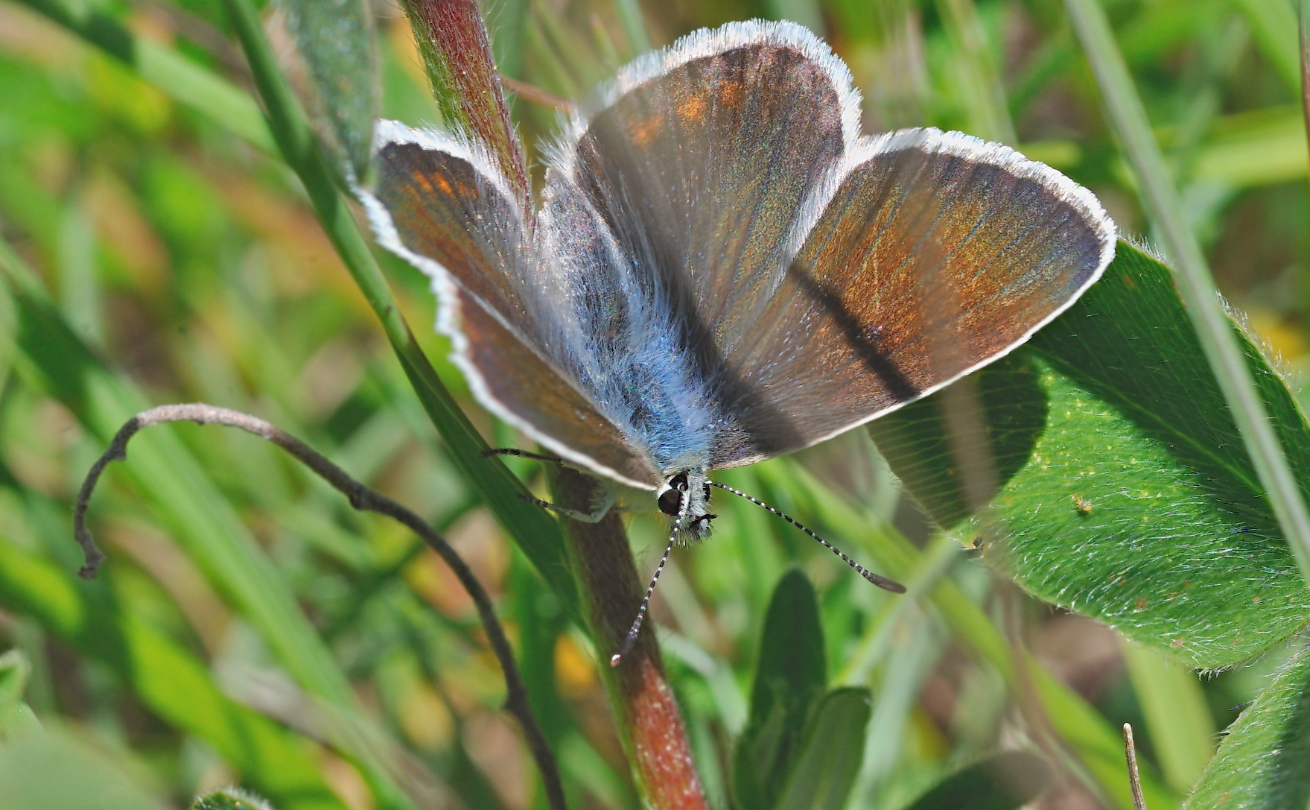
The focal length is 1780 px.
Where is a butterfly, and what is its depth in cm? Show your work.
Position in the image: (728, 262)
Endpoints: (388, 247), (1111, 241)
Size in pixels = sqrt((1111 - 388)^2 + (247 - 241)^2) = 723 px
True size ≈ 2.4 cm
Depth = focal length * true size / size in pixels = 1780 * 2.4 / 723 = 5.9 cm
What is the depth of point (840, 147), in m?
0.059
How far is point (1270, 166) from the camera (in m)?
0.086
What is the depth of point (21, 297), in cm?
6.2
